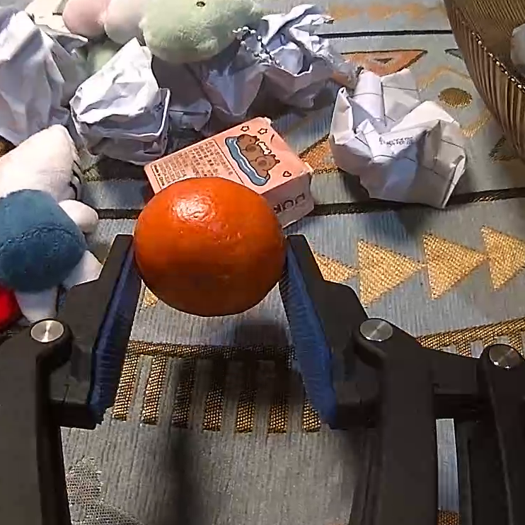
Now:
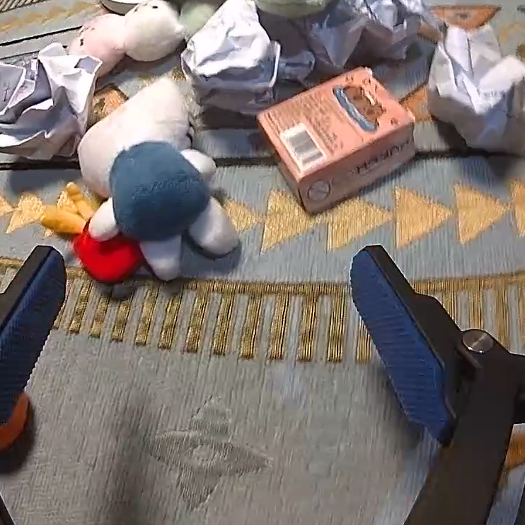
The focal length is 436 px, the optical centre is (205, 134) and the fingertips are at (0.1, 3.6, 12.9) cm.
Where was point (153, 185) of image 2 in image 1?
[21, 235]
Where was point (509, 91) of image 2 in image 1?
[419, 138]
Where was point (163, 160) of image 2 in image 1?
[37, 210]
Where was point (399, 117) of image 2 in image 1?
[293, 169]
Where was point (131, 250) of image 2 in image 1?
[7, 299]
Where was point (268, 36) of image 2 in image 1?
[157, 83]
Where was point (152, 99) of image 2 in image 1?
[37, 147]
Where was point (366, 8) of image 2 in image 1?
[266, 54]
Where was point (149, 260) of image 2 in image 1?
[24, 310]
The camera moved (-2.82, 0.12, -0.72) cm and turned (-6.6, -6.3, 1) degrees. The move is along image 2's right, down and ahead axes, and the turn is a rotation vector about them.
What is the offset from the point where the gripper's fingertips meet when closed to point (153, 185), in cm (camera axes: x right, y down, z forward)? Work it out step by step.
In image 1: (21, 235)
Lens distortion: too large to triangulate
Estimated depth ≈ 15.2 cm
Right of the camera = (x − centre x) × depth / focal length = (153 − 205) × 15.2 / 436 = -1.8 cm
Down from the camera = (y − centre y) × depth / focal length = (185 − 134) × 15.2 / 436 = 1.8 cm
From the fingertips = (right, down, depth) − fingertips = (-1.8, 1.8, 15.2) − (0.1, 3.6, 12.9) = (-1.9, -1.8, 2.3) cm
Between the fingers? no
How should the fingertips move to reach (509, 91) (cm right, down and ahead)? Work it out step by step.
In image 1: (419, 138)
Lens distortion: too large to triangulate
Estimated depth ≈ 14.4 cm
Right of the camera ≈ 12.2 cm
Down from the camera ≈ -1.7 cm
From the fingertips = (right, down, depth) − fingertips = (12.2, -1.7, 14.4) − (0.1, 3.6, 12.9) = (12.1, -5.3, 1.5) cm
Between the fingers? no
